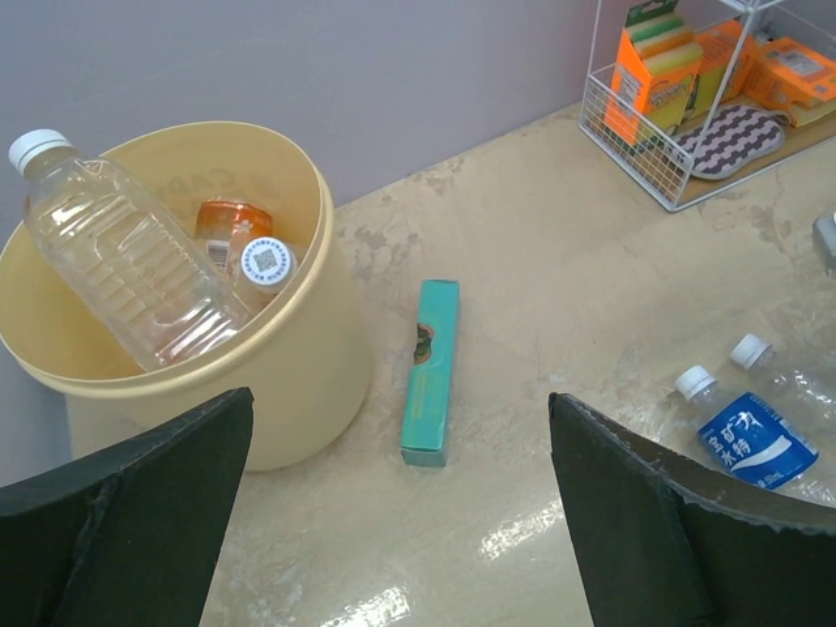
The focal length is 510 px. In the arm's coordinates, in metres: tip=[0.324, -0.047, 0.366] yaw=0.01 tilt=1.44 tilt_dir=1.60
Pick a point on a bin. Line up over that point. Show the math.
Bin: at (301, 340)
Spot straight below the gripper: (468, 572)
Offset right in the picture ≈ -0.097 m
Offset up in the picture ≈ 0.119 m
Picture right, in the arm's axes = (cos(yaw), sin(yaw)) = (cos(0.01), sin(0.01)) = (1.000, 0.010)
Picture up, in the arm's axes = (-sin(yaw), cos(yaw)) = (-0.010, 1.000)
Move = offset right × picture right + offset up × picture up = -0.097 × (1.000, 0.010) + 0.119 × (-0.010, 1.000) = (-0.098, 0.118) m
Target = tip + move = (0.324, -0.047) + (-0.098, 0.118) = (0.226, 0.071) m
Distance to move = √((-0.098)² + 0.118²) = 0.153 m
Lined up before the move (within 0.02 m)? 0.153 ≥ 0.02, so no
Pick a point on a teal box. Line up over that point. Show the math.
Teal box: at (431, 372)
Spot straight below the gripper: (468, 572)
Offset right in the picture ≈ -0.024 m
Offset up in the picture ≈ 0.168 m
Picture right, in the arm's axes = (cos(yaw), sin(yaw)) = (cos(0.01), sin(0.01)) = (1.000, 0.010)
Picture up, in the arm's axes = (-sin(yaw), cos(yaw)) = (-0.010, 1.000)
Move = offset right × picture right + offset up × picture up = -0.024 × (1.000, 0.010) + 0.168 × (-0.010, 1.000) = (-0.026, 0.168) m
Target = tip + move = (0.324, -0.047) + (-0.026, 0.168) = (0.298, 0.121) m
Distance to move = √((-0.026)² + 0.168²) = 0.170 m
Lined up before the move (within 0.02 m)? 0.170 ≥ 0.02, so no
